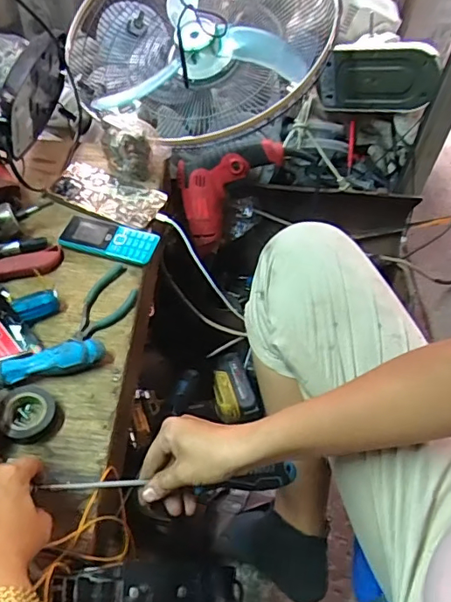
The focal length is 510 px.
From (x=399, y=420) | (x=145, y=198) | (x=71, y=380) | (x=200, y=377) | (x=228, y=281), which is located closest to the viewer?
(x=399, y=420)

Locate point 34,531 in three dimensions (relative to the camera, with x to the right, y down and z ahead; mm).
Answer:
(-141, 170, 369)

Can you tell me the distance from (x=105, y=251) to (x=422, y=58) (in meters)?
0.58

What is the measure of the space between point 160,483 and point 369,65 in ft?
2.38

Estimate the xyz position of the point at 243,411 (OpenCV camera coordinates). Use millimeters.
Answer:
(29, 178, 812)

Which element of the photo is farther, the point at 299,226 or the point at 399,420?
the point at 299,226

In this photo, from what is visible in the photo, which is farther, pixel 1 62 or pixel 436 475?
pixel 1 62

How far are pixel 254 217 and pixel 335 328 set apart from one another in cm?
46.3

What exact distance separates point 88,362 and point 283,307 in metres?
0.22

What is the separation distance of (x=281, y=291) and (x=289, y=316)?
0.094ft

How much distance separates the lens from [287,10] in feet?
3.16

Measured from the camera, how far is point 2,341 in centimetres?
56.4

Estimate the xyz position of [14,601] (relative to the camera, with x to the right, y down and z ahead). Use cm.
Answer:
(-12.7, 18.1, 30.0)

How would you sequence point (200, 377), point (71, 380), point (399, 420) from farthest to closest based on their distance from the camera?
point (200, 377), point (71, 380), point (399, 420)

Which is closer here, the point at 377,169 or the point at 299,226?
the point at 299,226

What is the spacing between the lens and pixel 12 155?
691 mm

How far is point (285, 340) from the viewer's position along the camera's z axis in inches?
20.97

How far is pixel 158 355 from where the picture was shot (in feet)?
3.11

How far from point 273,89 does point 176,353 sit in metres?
0.48

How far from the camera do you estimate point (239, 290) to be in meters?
1.01

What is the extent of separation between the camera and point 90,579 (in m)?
0.40

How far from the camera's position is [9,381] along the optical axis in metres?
0.54

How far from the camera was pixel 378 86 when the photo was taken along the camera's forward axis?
0.86m
